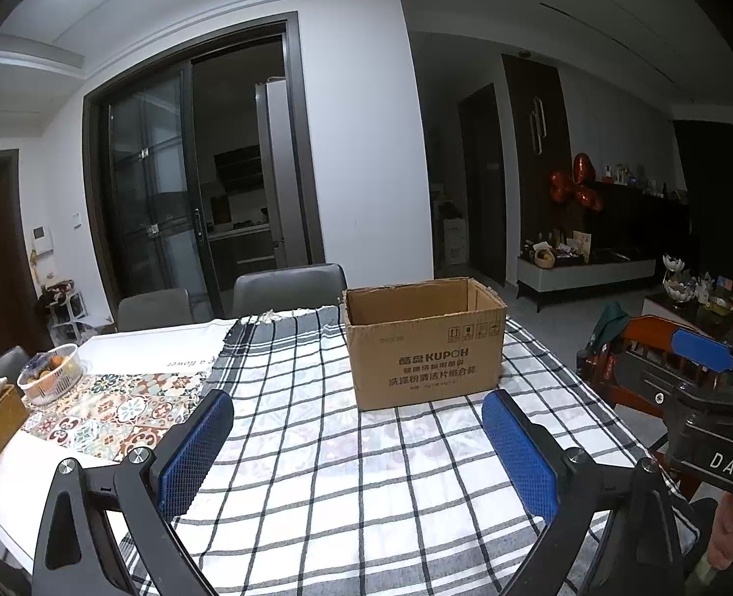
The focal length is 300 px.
> Distance of pixel 320,78 relative to pixel 449,142?
1: 2.74 m 2: 1.40 m 3: 5.38 m
1
> Find which of pixel 197,104 and pixel 184,181 lies farther from the camera.
1: pixel 197,104 2: pixel 184,181
1
> Who is nearer to the camera, pixel 549,279 or pixel 134,424?
1: pixel 134,424 2: pixel 549,279
1
> How far away from the viewer does pixel 541,319 sit?
1: 3.91 m 2: 2.17 m
2
> How far is pixel 449,142 from where the picture was taken?
1: 3.49 m 2: 22.65 m 3: 12.15 m 4: 6.51 m
1
> Tell me if pixel 320,78 is beyond 0.6 m from the camera.
1: Yes 2: No
1
